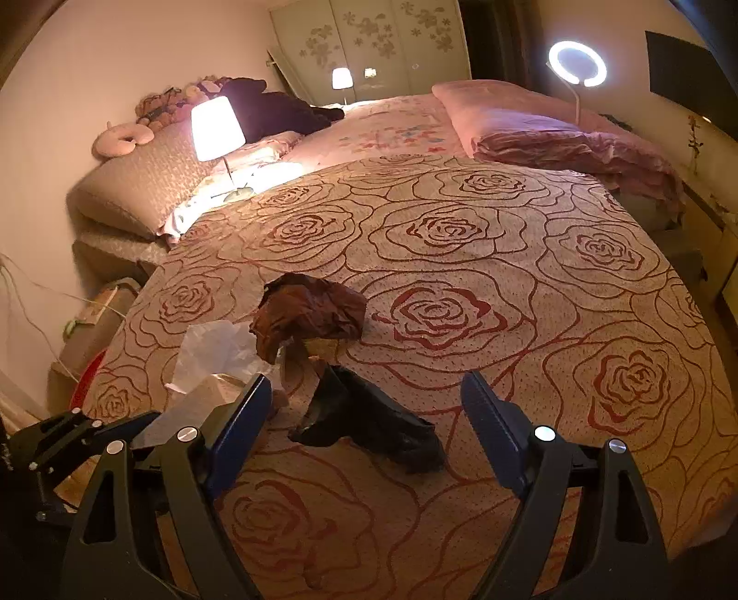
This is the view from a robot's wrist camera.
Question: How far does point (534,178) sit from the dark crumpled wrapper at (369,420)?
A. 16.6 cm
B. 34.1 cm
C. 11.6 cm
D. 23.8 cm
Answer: B. 34.1 cm

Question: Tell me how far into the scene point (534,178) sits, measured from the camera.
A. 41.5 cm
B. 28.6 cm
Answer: B. 28.6 cm

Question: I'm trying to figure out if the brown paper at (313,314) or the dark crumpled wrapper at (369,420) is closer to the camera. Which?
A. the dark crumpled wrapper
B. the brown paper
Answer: A. the dark crumpled wrapper

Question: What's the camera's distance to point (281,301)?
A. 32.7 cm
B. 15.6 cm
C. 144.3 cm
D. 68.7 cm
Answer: B. 15.6 cm

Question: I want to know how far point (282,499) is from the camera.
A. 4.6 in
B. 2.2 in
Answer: A. 4.6 in

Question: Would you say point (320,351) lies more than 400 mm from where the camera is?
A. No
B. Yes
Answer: A. No

